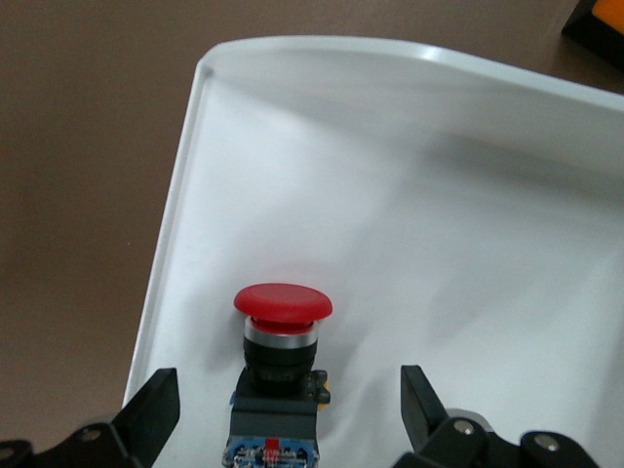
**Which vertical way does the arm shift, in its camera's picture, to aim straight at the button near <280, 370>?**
up

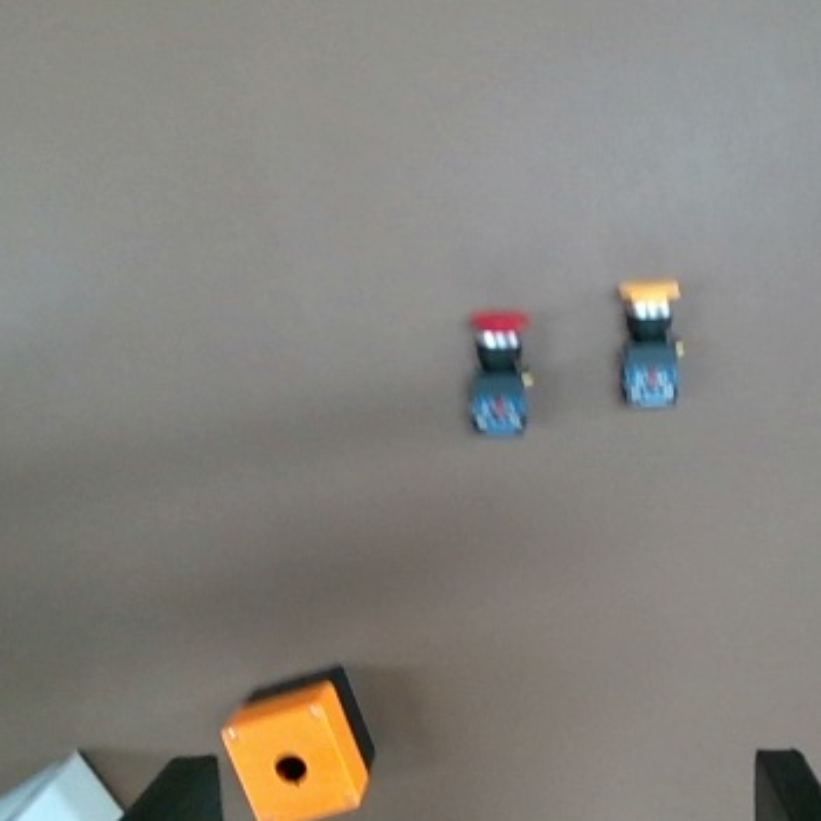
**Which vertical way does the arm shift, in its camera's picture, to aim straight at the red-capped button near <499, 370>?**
up

